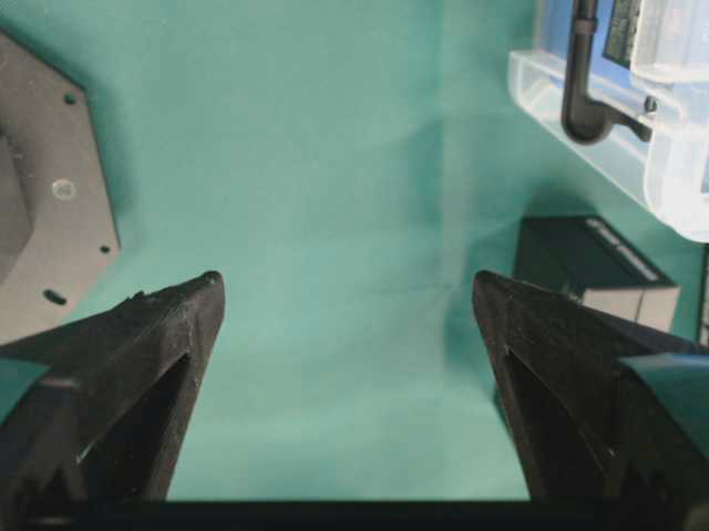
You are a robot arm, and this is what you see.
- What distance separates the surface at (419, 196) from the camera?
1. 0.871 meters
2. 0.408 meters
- 2
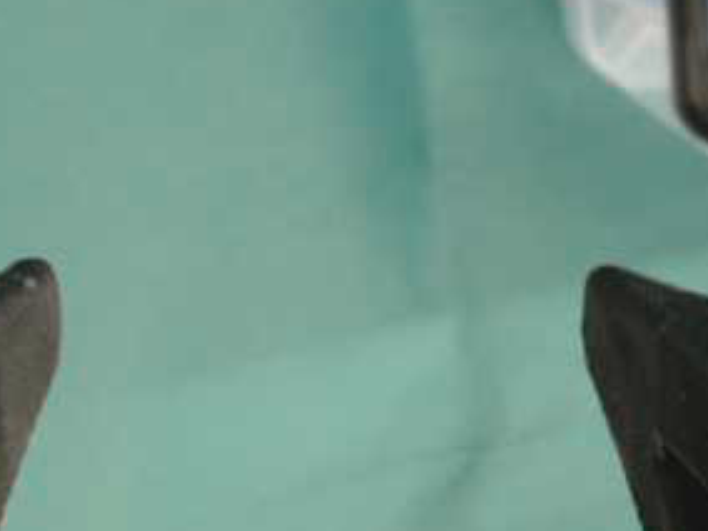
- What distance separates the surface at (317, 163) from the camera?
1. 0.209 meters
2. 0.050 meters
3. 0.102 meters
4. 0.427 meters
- 4
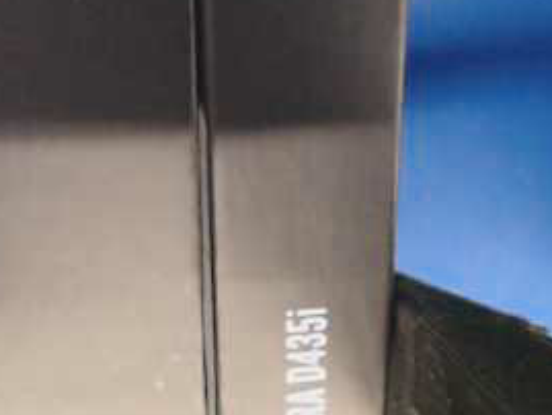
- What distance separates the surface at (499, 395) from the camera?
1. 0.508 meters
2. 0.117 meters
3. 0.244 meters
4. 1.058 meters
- 2
